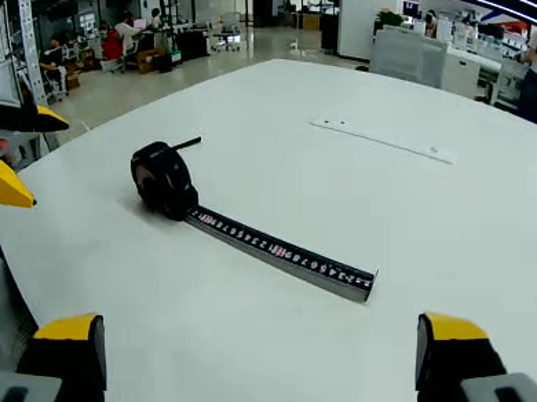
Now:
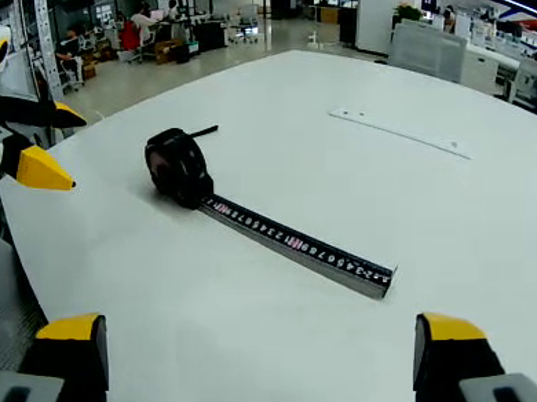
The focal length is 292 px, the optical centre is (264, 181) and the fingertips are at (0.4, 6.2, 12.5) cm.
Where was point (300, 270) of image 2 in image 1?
[285, 277]
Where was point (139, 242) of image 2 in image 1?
[127, 253]
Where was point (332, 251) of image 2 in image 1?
[315, 257]
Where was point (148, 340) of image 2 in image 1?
[139, 347]
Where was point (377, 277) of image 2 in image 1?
[359, 281]
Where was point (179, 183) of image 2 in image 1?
[165, 196]
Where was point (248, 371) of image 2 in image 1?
[238, 374]
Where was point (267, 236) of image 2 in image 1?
[252, 245]
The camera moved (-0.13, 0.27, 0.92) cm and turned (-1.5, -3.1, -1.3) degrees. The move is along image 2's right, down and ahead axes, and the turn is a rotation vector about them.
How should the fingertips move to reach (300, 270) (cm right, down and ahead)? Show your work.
Same point in image 1: (285, 277)
Lens distortion: small
Without the rotation = (285, 277) rotated by (1.5, 3.1, 1.3) degrees = (299, 270)
Shift in x = 299 - 300 = -1 px, too small to triangulate
Estimated depth: about 26.9 cm
Right of the camera: about 3.5 cm
Down from the camera: about 8.5 cm
From the fingertips = (right, down, depth) - fingertips = (3.5, 8.5, 26.9) - (0.4, 6.2, 12.5) = (3.1, 2.3, 14.4) cm
Between the fingers? no
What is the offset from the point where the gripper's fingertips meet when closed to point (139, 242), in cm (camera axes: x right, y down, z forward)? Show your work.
Same point in image 1: (127, 253)
Lens distortion: too large to triangulate
Estimated depth: about 30.0 cm
Right of the camera: about -13.9 cm
Down from the camera: about 6.9 cm
From the fingertips = (right, down, depth) - fingertips = (-13.9, 6.9, 30.0) - (0.4, 6.2, 12.5) = (-14.3, 0.7, 17.5) cm
Between the fingers? no
